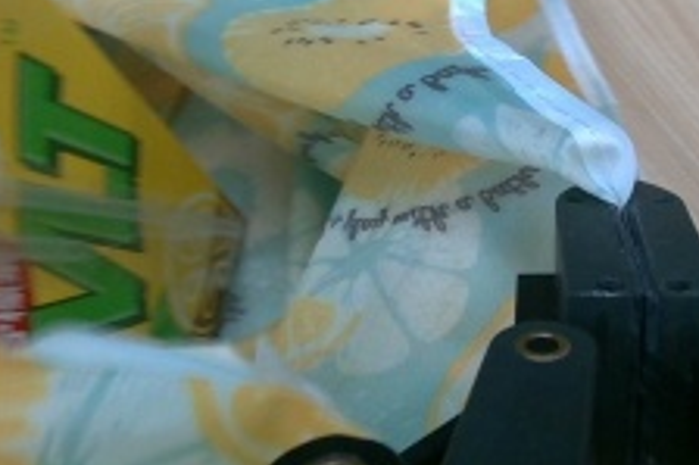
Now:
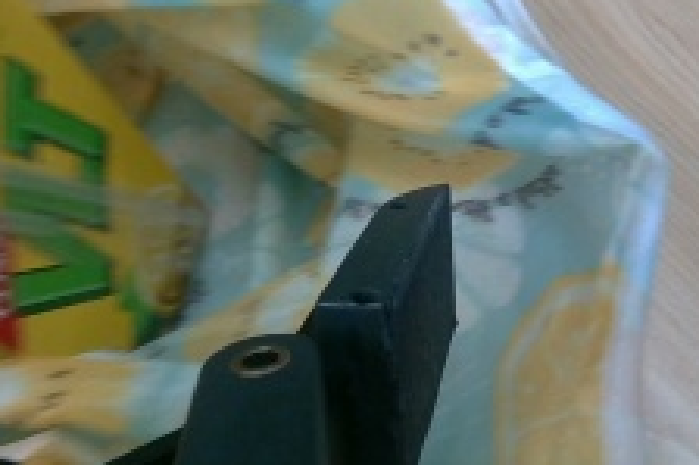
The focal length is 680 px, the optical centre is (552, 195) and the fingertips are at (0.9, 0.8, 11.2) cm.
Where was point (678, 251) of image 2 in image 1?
out of view
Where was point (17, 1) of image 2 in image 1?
out of view
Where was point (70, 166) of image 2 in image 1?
[97, 179]
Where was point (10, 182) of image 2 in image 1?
[30, 203]
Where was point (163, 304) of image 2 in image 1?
[199, 326]
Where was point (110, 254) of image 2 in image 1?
[142, 276]
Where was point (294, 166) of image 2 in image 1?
[330, 176]
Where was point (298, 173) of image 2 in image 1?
[332, 183]
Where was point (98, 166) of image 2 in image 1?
[128, 177]
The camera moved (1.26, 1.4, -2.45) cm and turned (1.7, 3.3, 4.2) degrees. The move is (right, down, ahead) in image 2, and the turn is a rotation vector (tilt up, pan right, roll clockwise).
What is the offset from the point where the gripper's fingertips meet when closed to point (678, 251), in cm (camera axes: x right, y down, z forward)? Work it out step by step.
In image 1: out of view, so can't triangulate
Estimated depth ≈ 20.4 cm
Right of the camera = (x - centre x) × depth / focal length = (678 - 552) × 20.4 / 680 = 3.8 cm
Down from the camera = (y - centre y) × depth / focal length = (251 - 195) × 20.4 / 680 = 1.7 cm
From the fingertips = (right, down, depth) - fingertips = (3.8, 1.7, 20.4) - (0.9, 0.8, 11.2) = (2.9, 0.9, 9.2) cm
Between the fingers? no
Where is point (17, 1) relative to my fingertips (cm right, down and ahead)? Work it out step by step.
In image 1: out of view, so can't triangulate
Estimated depth ≈ 13.8 cm
Right of the camera ≈ -11.0 cm
Down from the camera ≈ -4.0 cm
From the fingertips = (right, down, depth) - fingertips = (-11.0, -4.0, 13.8) - (0.9, 0.8, 11.2) = (-11.9, -4.8, 2.6) cm
Between the fingers? no
